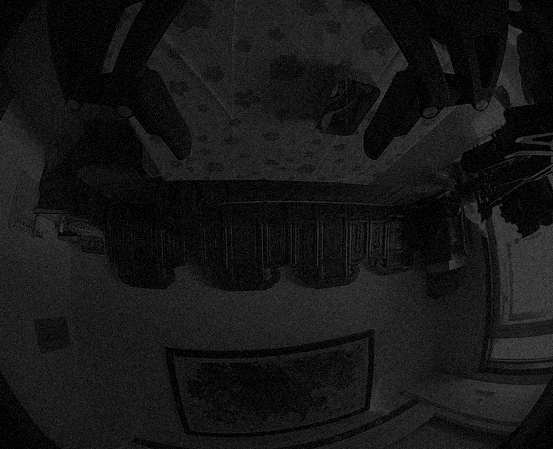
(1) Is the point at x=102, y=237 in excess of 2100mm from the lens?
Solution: Nope
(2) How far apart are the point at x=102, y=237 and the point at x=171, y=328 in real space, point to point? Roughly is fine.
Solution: Roughly 928mm
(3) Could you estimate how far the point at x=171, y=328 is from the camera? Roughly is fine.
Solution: Roughly 1348mm
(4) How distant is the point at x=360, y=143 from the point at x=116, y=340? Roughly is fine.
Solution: Roughly 2195mm
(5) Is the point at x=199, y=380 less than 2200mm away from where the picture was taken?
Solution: Yep
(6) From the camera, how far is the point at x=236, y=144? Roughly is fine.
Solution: Roughly 695mm
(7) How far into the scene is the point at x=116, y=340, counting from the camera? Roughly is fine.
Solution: Roughly 1189mm
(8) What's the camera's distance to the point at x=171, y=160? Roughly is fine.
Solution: Roughly 738mm
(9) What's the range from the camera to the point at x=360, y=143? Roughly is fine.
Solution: Roughly 711mm
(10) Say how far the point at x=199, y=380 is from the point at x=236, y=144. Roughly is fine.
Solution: Roughly 1726mm
